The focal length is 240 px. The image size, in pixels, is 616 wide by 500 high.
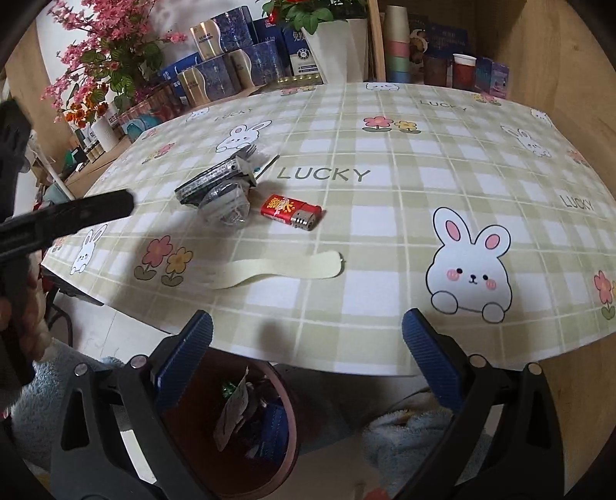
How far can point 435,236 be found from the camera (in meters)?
0.160

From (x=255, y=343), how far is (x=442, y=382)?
0.109 m

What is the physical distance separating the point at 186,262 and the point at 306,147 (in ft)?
0.618

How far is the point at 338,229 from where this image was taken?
18.1 centimetres

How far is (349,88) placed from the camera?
410 millimetres

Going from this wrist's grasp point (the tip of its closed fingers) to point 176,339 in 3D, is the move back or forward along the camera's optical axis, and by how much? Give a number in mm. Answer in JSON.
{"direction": "back", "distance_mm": 48}

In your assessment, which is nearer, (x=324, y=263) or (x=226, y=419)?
(x=324, y=263)

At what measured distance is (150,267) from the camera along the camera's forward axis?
19.4 centimetres

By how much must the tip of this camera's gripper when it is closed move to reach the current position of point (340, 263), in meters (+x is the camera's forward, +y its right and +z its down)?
(0.031, 0.020, -0.025)

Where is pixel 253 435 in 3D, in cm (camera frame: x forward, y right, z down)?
(29.7, -9.2, 31.9)

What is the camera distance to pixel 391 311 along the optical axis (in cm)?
13.5

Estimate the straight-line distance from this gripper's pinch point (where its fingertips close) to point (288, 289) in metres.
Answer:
0.032

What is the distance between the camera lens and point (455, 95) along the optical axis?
1.157ft

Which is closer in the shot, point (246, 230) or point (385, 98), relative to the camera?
point (246, 230)

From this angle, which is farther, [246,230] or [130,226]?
[130,226]

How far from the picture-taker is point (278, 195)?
8.64 inches

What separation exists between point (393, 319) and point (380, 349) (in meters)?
0.020

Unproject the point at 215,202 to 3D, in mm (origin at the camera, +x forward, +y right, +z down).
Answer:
(178, -75, -36)

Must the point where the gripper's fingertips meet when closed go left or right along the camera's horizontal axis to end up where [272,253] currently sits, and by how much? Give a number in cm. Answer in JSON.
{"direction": "left", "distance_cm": 2.8}

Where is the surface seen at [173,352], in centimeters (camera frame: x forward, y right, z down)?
(7.3, -5.1, 4.0)

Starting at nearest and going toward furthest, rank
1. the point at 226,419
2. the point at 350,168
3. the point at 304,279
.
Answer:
the point at 304,279
the point at 350,168
the point at 226,419

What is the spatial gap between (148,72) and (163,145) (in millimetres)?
799

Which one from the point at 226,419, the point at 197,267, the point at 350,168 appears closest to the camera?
the point at 197,267

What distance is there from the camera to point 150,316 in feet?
0.524

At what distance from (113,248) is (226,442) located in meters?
0.359

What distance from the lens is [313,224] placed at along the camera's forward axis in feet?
0.618

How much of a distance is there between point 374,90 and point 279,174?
31.8 cm
